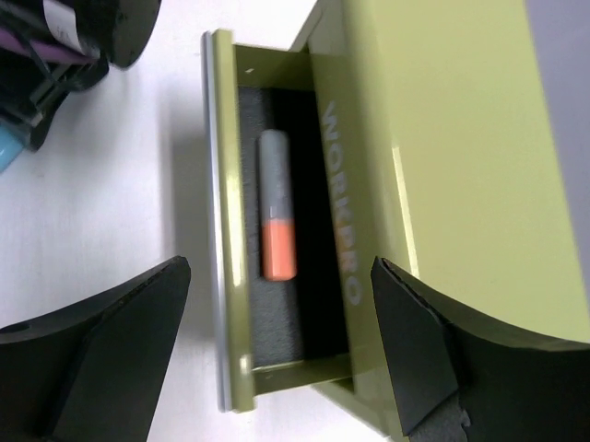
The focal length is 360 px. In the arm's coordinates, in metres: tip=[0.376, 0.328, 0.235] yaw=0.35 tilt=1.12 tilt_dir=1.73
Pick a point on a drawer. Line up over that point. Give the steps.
Drawer: pixel (281, 338)
Going straight down, the gripper lands at: (239, 276)
Offset right in the image ≈ 0.047 m
Offset up in the image ≈ -0.043 m
Image right, in the arm's axes = (cos(yaw), sin(yaw)) = (cos(0.35), sin(0.35)) = (0.939, 0.343)
Image up, in the arm's axes = (-sin(yaw), cos(yaw)) = (-0.343, 0.939)
Move = offset right × image right + offset up × image up = 0.047 × (0.939, 0.343) + (-0.043) × (-0.343, 0.939) = (0.059, -0.024) m
New position = tip + move = (0.376, 0.328) + (0.059, -0.024) = (0.435, 0.304) m
Distance to move = √(0.059² + (-0.024)²) = 0.064 m
Lined up already (within 0.02 m)? 0.064 ≥ 0.02, so no
